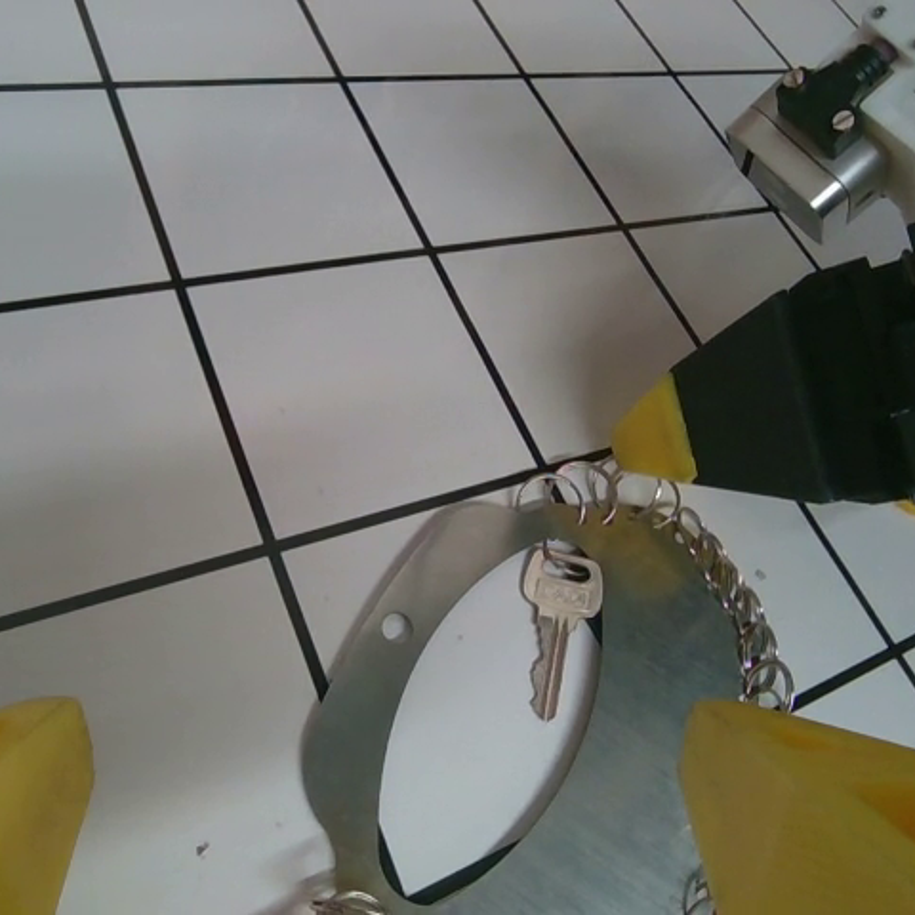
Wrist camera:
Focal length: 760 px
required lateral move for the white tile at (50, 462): Left.
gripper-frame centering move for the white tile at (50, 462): Left: 0.096 m; down: 0.024 m.
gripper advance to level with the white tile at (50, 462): 0.124 m.
